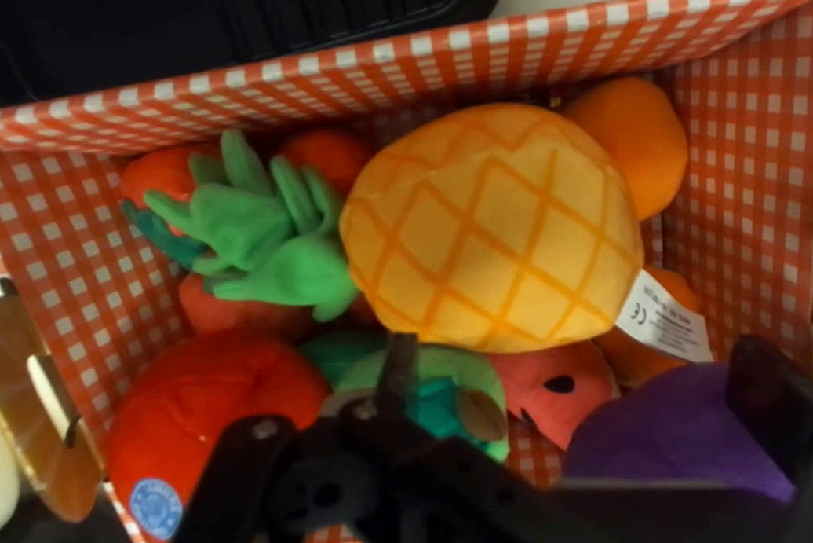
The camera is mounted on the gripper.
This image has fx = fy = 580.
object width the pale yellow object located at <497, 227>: 8.9 cm
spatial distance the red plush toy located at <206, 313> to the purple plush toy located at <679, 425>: 18.6 cm
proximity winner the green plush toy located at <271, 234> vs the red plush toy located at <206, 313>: The green plush toy
